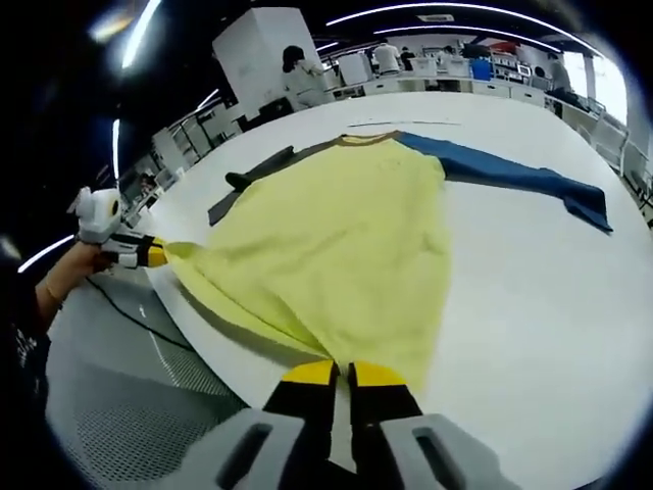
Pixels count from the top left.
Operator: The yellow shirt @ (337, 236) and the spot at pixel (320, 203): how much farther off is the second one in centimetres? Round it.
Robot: About 5 cm.
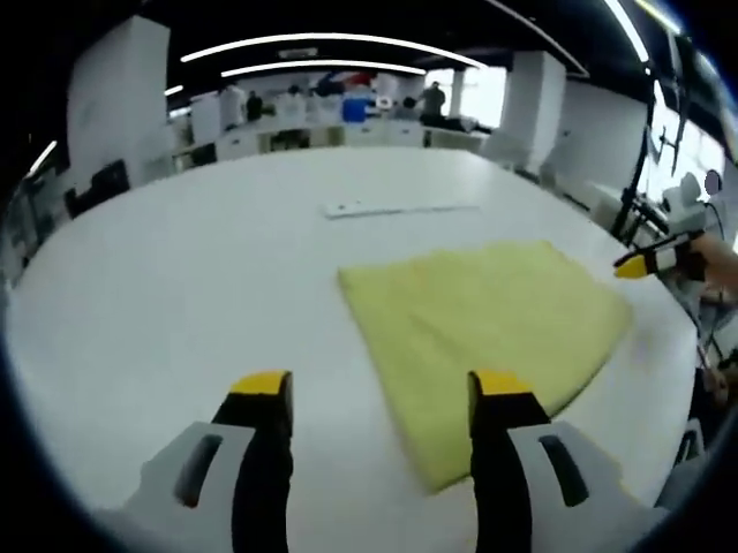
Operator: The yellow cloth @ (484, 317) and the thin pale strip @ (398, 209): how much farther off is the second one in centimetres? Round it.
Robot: About 18 cm.
